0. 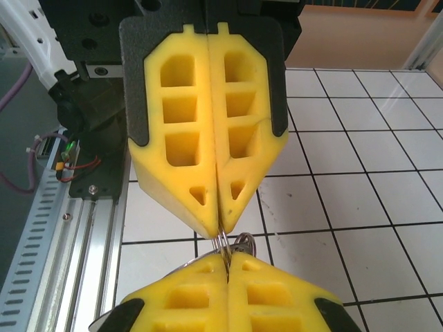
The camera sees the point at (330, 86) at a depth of 61.5 cm.
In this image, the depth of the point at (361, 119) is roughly 55.6 cm.
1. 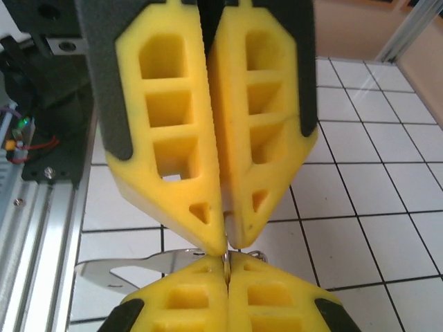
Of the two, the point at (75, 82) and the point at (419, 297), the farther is the point at (419, 297).
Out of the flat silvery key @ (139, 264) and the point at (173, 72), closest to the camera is the point at (173, 72).
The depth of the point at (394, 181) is 48.5 cm.
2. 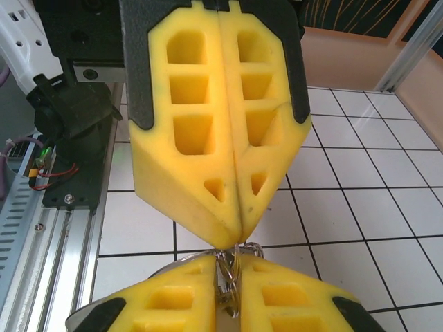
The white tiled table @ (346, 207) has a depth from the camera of 47.0 cm.
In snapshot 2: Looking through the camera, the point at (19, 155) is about 42.0 cm away.
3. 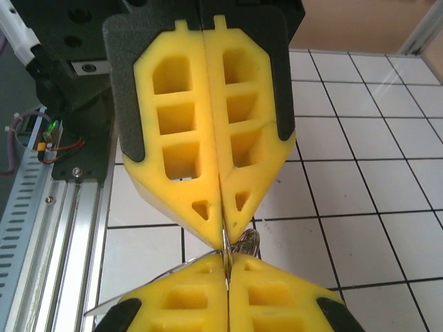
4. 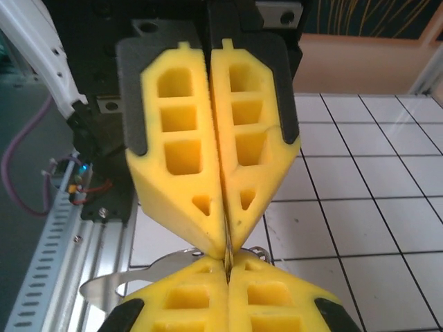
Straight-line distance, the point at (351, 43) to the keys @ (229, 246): 73.2 cm.
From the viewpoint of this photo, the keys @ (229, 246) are 7.7 cm away.
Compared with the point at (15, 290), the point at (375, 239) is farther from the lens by 8.2 cm.
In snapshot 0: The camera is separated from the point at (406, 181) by 47.0 cm.
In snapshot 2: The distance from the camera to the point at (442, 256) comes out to 44.2 cm.
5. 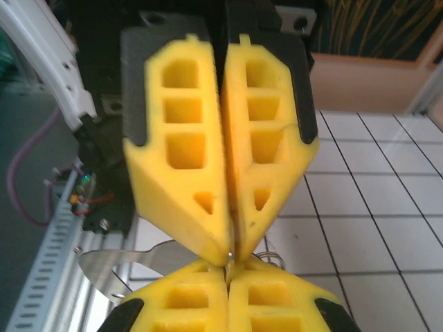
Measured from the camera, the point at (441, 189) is 53.9 cm away.
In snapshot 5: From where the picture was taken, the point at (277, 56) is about 8.6 cm away.
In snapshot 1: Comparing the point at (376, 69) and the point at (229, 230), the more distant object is the point at (376, 69).
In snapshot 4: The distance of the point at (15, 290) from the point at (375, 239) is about 50.7 cm.
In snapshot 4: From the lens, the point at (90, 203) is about 41.8 cm away.
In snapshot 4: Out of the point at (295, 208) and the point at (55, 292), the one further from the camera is the point at (295, 208).
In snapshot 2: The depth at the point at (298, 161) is 51.8 cm.
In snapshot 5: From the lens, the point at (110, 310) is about 34.1 cm away.
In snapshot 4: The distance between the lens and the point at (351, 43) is 65.5 cm.
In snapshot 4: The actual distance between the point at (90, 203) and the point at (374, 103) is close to 66.0 cm.
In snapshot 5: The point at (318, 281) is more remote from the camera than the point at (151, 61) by 31.5 cm.
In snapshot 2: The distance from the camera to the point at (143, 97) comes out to 6.6 cm.
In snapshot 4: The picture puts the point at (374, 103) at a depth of 66.1 cm.
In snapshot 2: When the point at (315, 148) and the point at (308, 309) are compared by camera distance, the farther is the point at (315, 148).
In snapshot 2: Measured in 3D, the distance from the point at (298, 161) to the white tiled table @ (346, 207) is 11.7 cm.
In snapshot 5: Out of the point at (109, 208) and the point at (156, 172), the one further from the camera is the point at (109, 208).
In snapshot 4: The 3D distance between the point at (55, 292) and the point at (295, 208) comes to 35.8 cm.
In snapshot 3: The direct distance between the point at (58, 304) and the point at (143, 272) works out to 9.7 cm.
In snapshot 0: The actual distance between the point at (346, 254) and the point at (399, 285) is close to 7.5 cm.
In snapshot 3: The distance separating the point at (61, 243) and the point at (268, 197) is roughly 28.6 cm.
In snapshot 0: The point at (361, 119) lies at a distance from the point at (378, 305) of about 35.7 cm.
